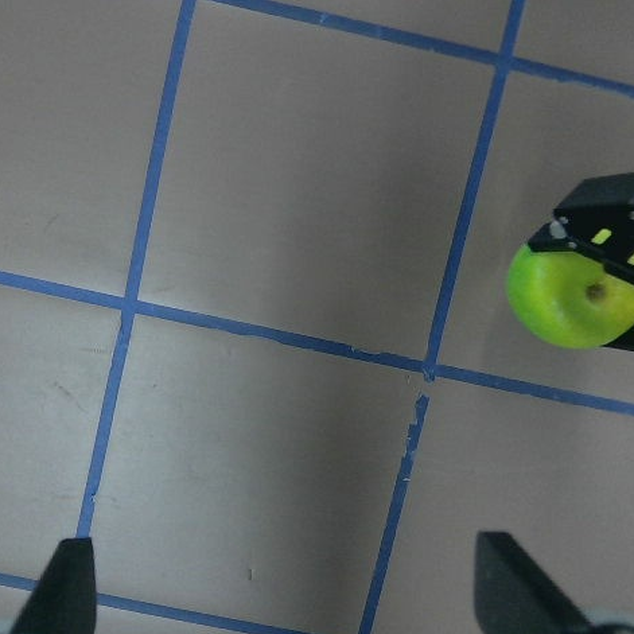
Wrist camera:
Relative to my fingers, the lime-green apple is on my right.
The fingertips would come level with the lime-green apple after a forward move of 0.24 m.
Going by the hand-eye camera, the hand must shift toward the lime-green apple up.
